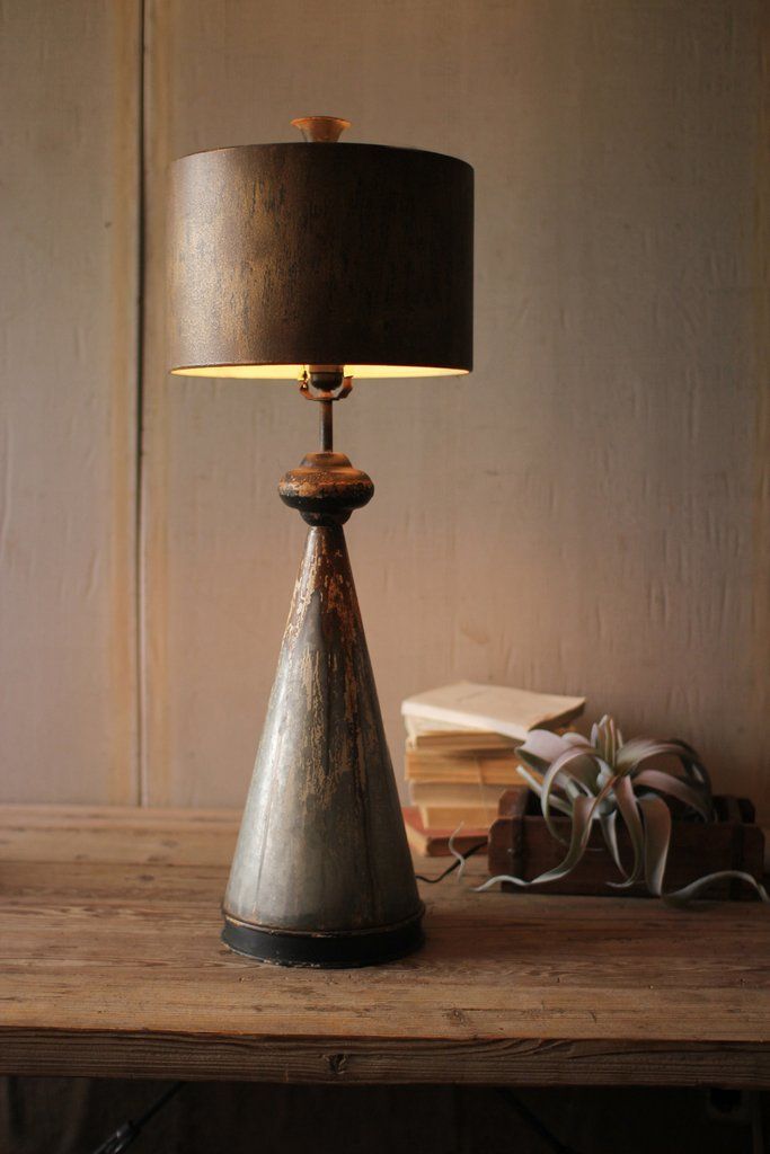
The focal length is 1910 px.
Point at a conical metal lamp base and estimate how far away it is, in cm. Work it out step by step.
Pixel: (324, 797)
Edge pixels: (324, 966), (362, 475)
Span in the image = √((362 − 324)² + (966 − 475)²) = 492 px
True span ≈ 46.8 cm
Depth = focal length × true span / span in the image = 1910 × 46.8 / 492 = 181.7 cm
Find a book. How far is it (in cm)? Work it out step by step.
Pixel: (488, 709)
Edge pixels: (400, 709), (581, 711)
Span in the image = √((581 − 400)² + (711 − 709)²) = 181 px
True span ≈ 20.2 cm
Depth = focal length × true span / span in the image = 1910 × 20.2 / 181 = 213.2 cm
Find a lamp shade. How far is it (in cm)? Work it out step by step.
Pixel: (321, 260)
Edge pixels: (169, 260), (471, 260)
Span in the image = 471 − 169 = 302 px
True span ≈ 27.5 cm
Depth = focal length × true span / span in the image = 1910 × 27.5 / 302 = 173.9 cm
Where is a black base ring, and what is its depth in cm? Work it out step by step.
Pixel: (324, 946)
Edge pixels: (224, 943), (421, 946)
Span in the image = √((421 − 224)² + (946 − 943)²) = 197 px
True span ≈ 18.5 cm
Depth = focal length × true span / span in the image = 1910 × 18.5 / 197 = 179.4 cm
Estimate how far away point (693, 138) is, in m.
2.26
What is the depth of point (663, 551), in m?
2.32
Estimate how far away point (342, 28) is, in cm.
228.3
